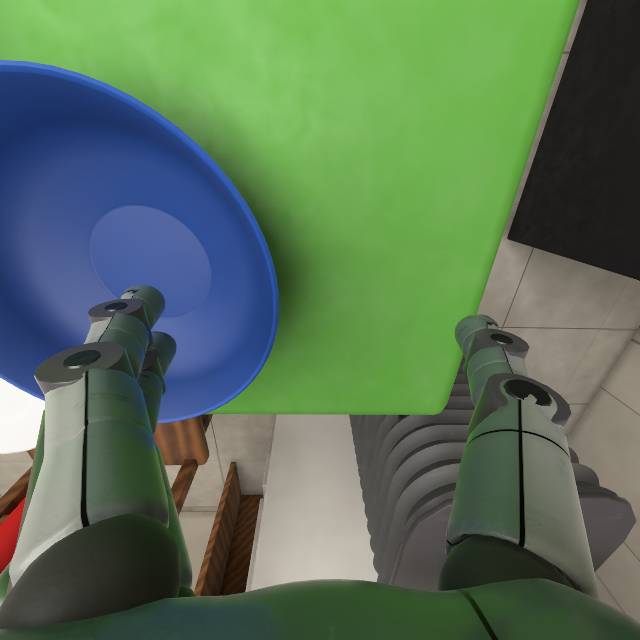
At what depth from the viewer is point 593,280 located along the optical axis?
111.0 cm

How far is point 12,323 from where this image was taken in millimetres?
203

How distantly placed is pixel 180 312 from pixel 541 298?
138.5 cm

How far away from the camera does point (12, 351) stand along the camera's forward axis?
20.0cm

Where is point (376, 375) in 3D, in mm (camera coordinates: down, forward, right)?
(59, 291, 60)

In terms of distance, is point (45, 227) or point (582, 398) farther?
point (582, 398)

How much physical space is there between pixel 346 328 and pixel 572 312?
1.40m

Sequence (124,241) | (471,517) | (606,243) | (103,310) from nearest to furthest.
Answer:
(471,517) → (103,310) → (124,241) → (606,243)

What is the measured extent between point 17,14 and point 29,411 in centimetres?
32.4

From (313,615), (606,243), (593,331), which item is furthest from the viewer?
(593,331)

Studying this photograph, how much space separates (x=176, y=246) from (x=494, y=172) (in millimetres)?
251

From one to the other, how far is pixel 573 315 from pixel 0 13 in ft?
5.42

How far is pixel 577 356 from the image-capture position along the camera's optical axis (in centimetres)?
128.6

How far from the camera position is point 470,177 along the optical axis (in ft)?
0.68

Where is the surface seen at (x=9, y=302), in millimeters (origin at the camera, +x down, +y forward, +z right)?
(-13, 202, -230)

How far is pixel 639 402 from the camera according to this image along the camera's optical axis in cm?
121.1

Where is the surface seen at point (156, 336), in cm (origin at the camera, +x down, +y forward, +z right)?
(0.7, 12.3, -7.4)

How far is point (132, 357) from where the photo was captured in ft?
0.26

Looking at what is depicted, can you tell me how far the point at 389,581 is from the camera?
45.7cm

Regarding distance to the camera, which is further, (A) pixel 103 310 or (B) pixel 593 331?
(B) pixel 593 331

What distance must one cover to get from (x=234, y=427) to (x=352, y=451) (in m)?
0.65

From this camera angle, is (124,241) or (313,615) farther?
(124,241)

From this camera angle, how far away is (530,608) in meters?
0.03
